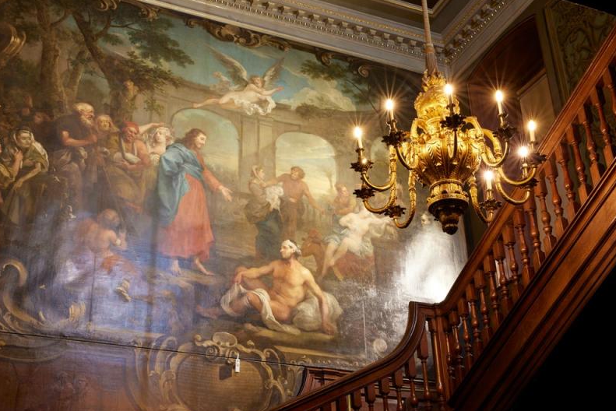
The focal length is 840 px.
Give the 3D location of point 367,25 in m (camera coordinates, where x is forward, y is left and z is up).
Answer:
(10.14, -0.71, 2.15)

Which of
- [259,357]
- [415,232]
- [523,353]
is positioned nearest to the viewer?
[523,353]

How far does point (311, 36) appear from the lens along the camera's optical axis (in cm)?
989

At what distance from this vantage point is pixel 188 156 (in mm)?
8317

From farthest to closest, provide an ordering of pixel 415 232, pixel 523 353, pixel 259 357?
pixel 415 232
pixel 259 357
pixel 523 353

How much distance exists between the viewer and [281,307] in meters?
7.89

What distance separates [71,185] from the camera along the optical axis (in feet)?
25.0

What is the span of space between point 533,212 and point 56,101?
4626mm

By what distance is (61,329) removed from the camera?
694 cm

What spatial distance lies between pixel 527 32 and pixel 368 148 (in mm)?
2188

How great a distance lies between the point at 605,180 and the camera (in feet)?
16.6

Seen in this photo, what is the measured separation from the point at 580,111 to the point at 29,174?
4693 mm

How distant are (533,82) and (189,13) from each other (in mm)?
4111

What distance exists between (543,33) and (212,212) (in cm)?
389

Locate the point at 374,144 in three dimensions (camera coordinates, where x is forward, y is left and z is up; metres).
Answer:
(9.46, -0.75, 0.68)

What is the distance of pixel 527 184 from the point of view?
5.52 m

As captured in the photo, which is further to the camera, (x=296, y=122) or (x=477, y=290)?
(x=296, y=122)

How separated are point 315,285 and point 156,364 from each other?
1.81 meters

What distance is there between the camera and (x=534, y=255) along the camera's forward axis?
5590 millimetres

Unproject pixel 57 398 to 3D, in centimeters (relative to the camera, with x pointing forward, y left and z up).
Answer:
(668, 201, -154)

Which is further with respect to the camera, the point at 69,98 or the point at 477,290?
the point at 69,98

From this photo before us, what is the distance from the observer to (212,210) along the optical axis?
8126mm
